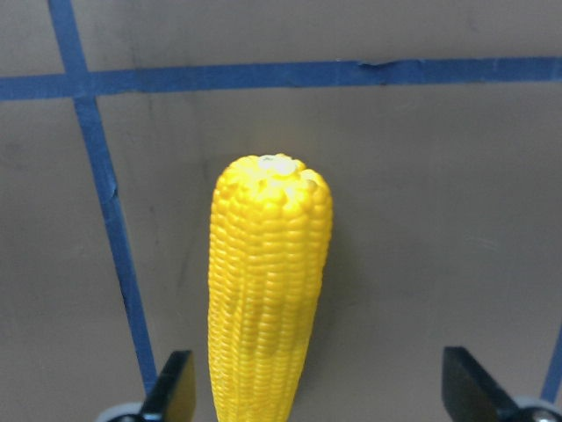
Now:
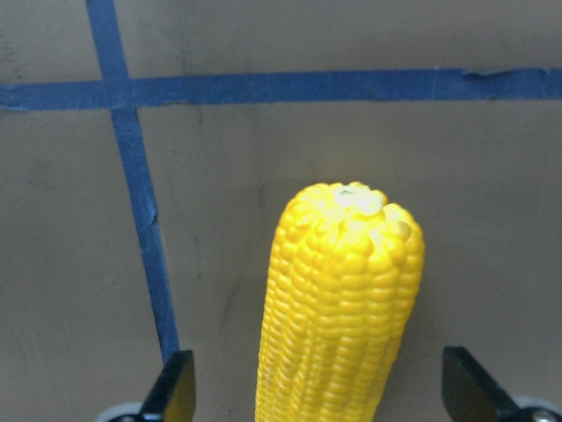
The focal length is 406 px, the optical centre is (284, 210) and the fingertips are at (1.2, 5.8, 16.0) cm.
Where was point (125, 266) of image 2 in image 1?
[91, 236]
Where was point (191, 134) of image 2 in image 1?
[143, 117]
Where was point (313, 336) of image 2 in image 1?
[245, 274]
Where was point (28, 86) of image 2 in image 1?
[1, 79]
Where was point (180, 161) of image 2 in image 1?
[135, 141]
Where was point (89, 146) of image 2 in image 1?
[55, 130]
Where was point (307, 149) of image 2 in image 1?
[241, 128]
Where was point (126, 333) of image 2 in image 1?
[95, 298]
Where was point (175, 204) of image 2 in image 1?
[132, 179]
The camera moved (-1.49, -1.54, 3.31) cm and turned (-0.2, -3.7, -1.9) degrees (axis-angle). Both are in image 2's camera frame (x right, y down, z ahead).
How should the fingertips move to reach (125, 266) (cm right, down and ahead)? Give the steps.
Match in image 1: (91, 236)
Lens distortion: small
Corrected for the turn = (91, 236) rotated by (0.2, 3.7, 1.9) degrees = (122, 228)
Parallax in y = 228 - 266 = -38 px
Pixels from centre = 228 - 210 = 18 px
Depth = (focal length * move down - pixels from centre * move ahead) / parallax = (406 * (-1.54) - 18 * 3.31) / (-38) = (-625.24 - 59.58) / (-38) = -684.82 / (-38) = 18.0 cm
Right of the camera = (x - centre x) * depth / focal length = (125 - 284) * 18.0 / 406 = -7.0 cm
Down from the camera = (y - centre y) * depth / focal length = (266 - 210) * 18.0 / 406 = 2.5 cm
From the fingertips = (right, down, depth) - fingertips = (-7.0, 2.5, 18.0) - (1.2, 5.8, 16.0) = (-8.2, -3.3, 2.0) cm
Between the fingers? no
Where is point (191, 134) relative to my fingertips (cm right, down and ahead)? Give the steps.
Match in image 1: (143, 117)
Lens distortion: small
Corrected for the turn = (143, 117) rotated by (0.2, 3.7, 1.9) degrees = (175, 113)
Parallax in y = 113 - 134 = -21 px
Pixels from centre = 113 - 210 = -97 px
Depth = (focal length * move down - pixels from centre * move ahead) / parallax = (406 * (-1.54) - (-97) * 3.31) / (-21) = (-625.24 - (-321.07)) / (-21) = -304.17 / (-21) = 14.5 cm
Right of the camera = (x - centre x) * depth / focal length = (191 - 284) * 14.5 / 406 = -3.3 cm
Down from the camera = (y - centre y) * depth / focal length = (134 - 210) * 14.5 / 406 = -2.7 cm
From the fingertips = (right, down, depth) - fingertips = (-3.3, -2.7, 14.5) - (1.2, 5.8, 16.0) = (-4.5, -8.5, -1.5) cm
Between the fingers? no
